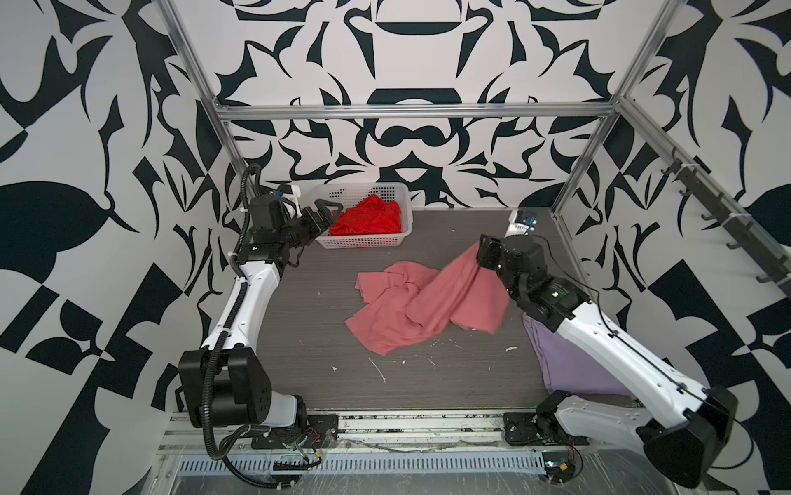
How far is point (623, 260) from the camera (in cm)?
92.4
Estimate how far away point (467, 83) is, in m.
0.904
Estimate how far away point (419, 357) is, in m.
0.875
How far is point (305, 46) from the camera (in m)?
0.829
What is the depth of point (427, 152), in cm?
109.1
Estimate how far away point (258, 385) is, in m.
0.455
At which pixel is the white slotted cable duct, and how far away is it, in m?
(475, 460), 0.715 m
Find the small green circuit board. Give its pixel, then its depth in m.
(558, 465), 0.716 m
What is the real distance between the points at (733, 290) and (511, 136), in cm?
67.8
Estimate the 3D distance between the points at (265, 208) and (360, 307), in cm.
47.3
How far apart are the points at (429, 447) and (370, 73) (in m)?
0.985
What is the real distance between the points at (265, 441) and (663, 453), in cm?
76.4
